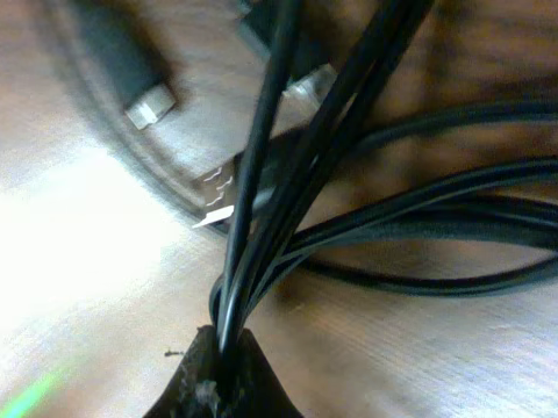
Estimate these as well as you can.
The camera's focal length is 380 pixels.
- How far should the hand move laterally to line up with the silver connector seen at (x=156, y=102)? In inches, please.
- 0.8 inches to the left or so.
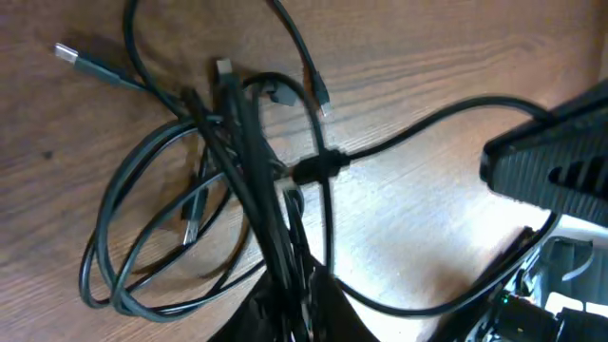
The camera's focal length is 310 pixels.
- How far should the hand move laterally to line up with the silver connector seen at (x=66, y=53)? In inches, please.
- 3.8 inches to the left or so.
